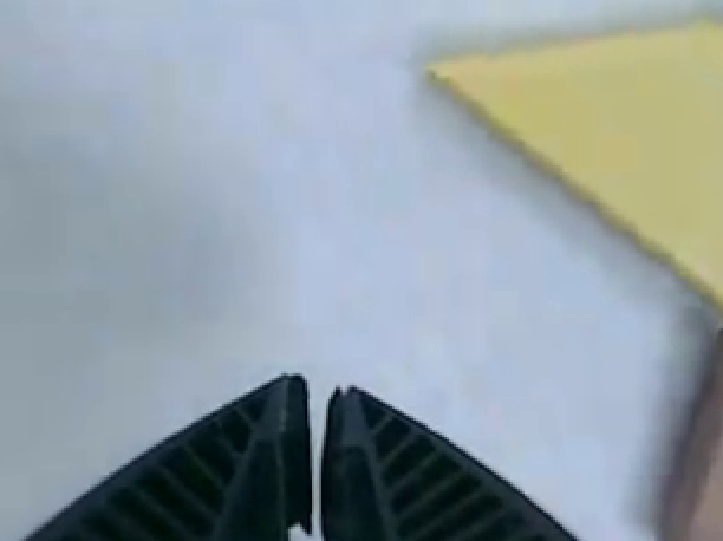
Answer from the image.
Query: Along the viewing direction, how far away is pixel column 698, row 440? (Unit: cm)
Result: Approximately 15.0 cm
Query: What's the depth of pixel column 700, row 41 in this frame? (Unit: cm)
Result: Approximately 13.0 cm
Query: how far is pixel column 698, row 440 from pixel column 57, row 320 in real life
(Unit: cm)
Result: Approximately 9.2 cm
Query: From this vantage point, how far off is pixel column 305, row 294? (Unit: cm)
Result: Approximately 14.8 cm
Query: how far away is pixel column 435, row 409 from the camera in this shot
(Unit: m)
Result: Approximately 0.153 m
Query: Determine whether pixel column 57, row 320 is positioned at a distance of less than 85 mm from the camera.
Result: No
